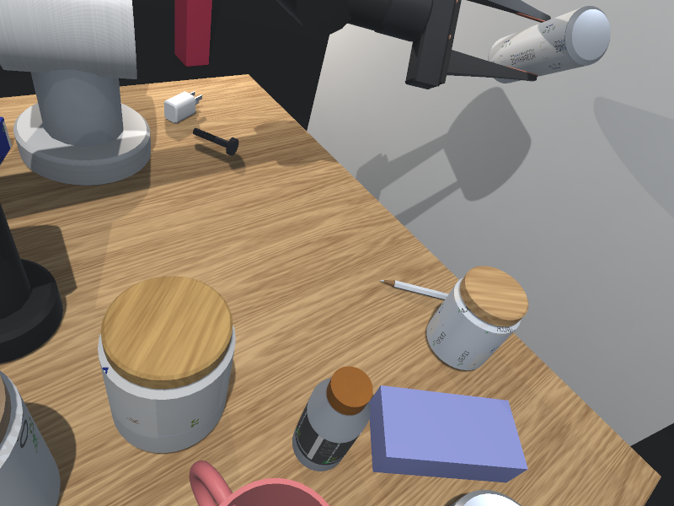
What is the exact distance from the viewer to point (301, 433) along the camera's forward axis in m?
0.347

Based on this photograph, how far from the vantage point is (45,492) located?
10.92 inches

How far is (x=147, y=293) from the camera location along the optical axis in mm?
302

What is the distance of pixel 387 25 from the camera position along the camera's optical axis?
1.413 feet

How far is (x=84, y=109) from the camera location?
0.473 meters

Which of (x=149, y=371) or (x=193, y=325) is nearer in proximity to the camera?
(x=149, y=371)

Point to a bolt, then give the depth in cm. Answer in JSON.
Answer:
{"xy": [229, 145], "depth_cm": 59.8}

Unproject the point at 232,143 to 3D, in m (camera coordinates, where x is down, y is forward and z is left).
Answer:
(-0.145, 0.598, 0.139)

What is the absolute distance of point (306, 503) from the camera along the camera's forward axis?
0.886ft

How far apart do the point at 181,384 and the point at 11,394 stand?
8.6cm

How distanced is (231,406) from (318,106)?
0.707m

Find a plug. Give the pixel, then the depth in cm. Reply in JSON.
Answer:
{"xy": [180, 106], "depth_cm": 61.9}

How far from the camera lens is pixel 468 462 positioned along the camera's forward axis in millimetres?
363

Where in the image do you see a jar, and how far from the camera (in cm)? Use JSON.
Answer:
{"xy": [477, 317], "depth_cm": 41.5}

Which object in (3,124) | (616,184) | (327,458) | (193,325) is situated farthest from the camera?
(616,184)

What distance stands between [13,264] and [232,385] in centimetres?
19.2

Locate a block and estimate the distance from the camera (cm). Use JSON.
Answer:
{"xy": [444, 435], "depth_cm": 37.4}

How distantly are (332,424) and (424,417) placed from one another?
4.14 inches

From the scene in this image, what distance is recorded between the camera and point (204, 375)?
0.285 m

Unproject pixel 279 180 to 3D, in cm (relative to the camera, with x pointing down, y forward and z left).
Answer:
(-9.6, 60.4, 7.7)

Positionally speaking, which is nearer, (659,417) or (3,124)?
(3,124)
